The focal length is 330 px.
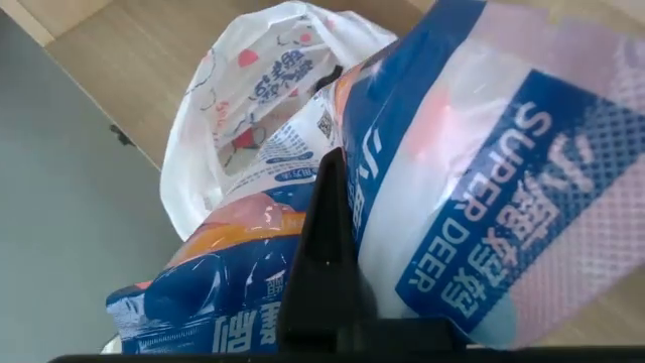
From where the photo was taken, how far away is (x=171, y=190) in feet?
1.13

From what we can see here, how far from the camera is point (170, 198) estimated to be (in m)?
0.34

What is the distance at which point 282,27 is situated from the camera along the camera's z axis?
407 millimetres

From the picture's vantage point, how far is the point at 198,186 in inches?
14.35

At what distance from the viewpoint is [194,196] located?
0.36m

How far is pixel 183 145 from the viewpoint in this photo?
365mm

